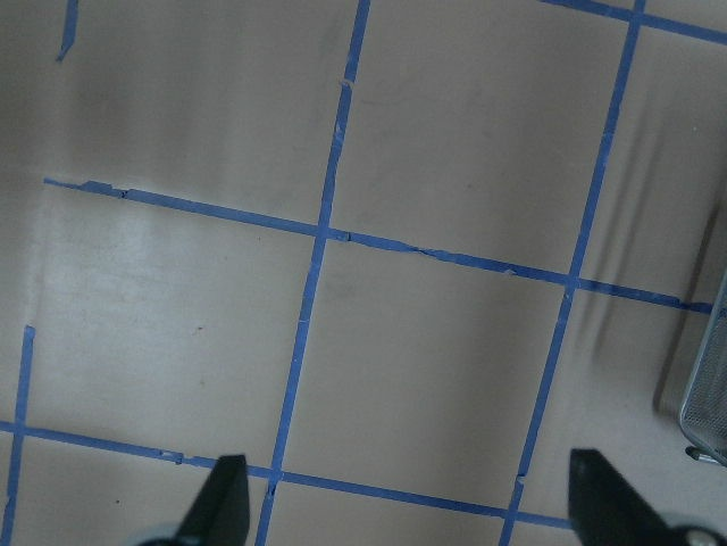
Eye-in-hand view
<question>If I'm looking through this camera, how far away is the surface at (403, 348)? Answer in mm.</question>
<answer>Somewhere near 496 millimetres.</answer>
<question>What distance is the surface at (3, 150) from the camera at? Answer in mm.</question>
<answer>The surface at (3, 150) sits about 463 millimetres away.</answer>
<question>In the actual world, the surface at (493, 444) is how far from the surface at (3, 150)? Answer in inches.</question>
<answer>The distance is about 20.5 inches.</answer>
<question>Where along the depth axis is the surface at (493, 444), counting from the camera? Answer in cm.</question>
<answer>It's 51.0 centimetres away.</answer>
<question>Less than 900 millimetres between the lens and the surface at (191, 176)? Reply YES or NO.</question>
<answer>YES</answer>
